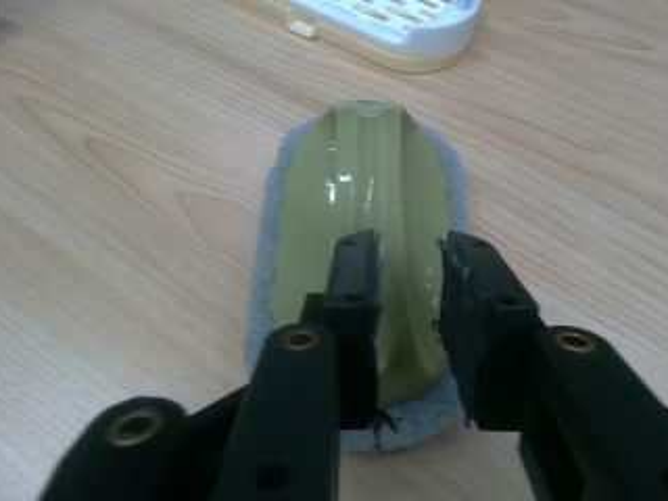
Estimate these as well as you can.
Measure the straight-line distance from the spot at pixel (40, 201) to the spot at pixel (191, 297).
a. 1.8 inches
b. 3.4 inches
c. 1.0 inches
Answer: b
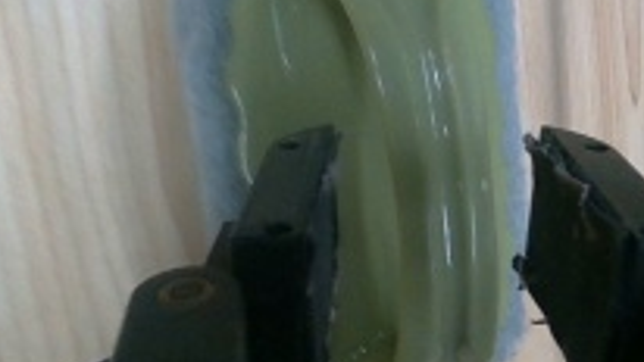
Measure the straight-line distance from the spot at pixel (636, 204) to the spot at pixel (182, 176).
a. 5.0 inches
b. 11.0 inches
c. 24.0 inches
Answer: a
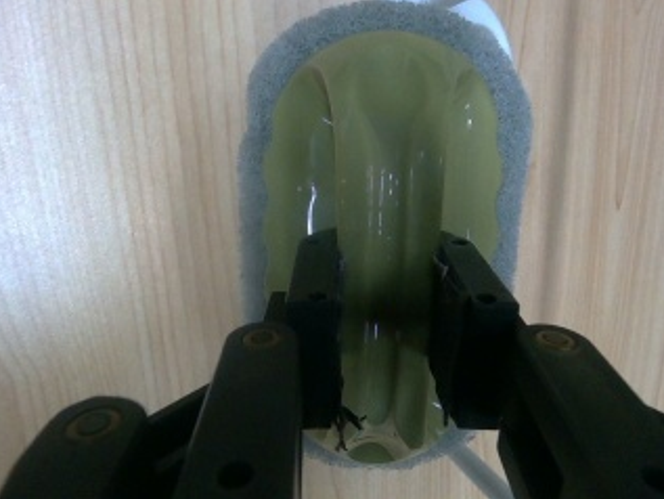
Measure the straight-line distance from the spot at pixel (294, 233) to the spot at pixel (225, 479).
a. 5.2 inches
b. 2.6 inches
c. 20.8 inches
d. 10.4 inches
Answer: b
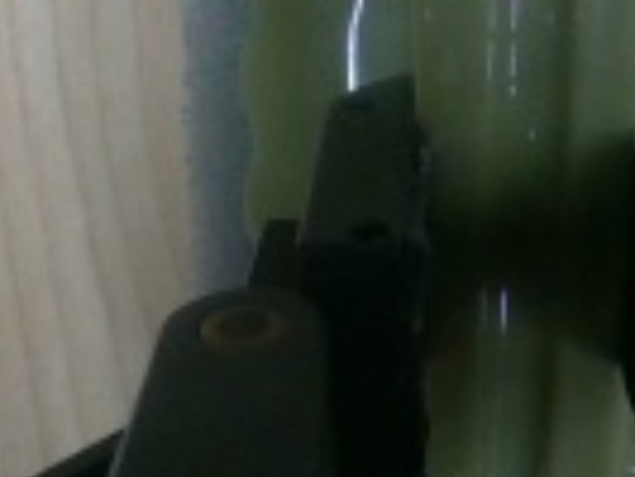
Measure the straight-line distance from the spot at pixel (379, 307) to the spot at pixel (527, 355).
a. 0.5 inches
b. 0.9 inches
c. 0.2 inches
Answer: b
